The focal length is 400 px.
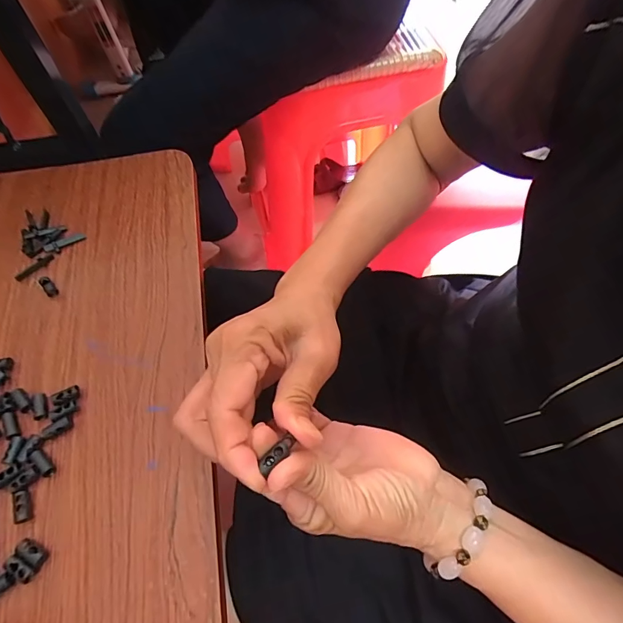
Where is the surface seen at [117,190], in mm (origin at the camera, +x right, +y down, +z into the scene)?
(-197, -123, 401)

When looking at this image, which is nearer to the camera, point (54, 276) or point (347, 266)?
point (347, 266)

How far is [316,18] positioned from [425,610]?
23.60 inches

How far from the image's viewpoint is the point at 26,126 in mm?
475

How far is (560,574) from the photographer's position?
22.0 cm

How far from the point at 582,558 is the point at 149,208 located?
1.416 feet

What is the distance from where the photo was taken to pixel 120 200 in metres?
0.39

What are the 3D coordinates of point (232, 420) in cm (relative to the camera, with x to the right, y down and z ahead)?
(-3.9, 5.5, 19.8)

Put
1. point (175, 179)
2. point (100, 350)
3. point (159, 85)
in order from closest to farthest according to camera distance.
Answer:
point (100, 350)
point (175, 179)
point (159, 85)

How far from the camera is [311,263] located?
0.958 ft

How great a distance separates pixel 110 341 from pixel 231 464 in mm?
184

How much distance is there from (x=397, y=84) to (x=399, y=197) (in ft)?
1.16

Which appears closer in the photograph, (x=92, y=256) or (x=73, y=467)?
(x=73, y=467)

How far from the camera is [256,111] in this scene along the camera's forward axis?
1.837 feet

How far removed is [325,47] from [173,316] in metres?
0.40

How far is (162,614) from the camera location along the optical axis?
0.762ft

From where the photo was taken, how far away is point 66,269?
35.7cm

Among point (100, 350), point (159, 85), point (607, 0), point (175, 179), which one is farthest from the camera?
point (159, 85)

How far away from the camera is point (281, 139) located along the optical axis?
2.138 feet

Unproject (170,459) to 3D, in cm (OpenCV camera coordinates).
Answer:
(-9.7, 10.2, 27.4)

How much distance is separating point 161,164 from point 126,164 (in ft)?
0.13

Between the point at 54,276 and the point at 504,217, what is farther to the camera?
the point at 504,217

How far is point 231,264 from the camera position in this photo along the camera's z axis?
0.85 metres
